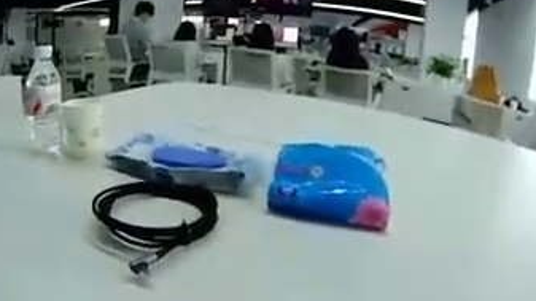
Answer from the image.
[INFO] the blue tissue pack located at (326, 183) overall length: 12.8 centimeters
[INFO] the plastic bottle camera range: 45.1 centimeters
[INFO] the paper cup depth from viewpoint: 45.7 centimeters
